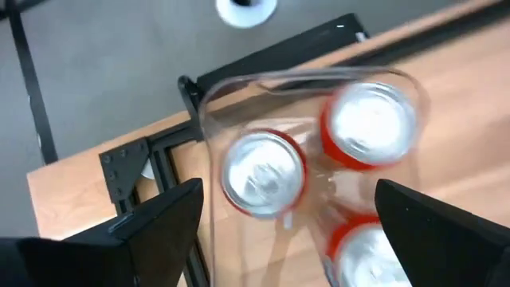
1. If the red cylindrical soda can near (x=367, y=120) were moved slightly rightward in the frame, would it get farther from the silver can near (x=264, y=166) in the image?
yes
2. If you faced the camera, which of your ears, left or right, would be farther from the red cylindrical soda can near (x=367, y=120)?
right
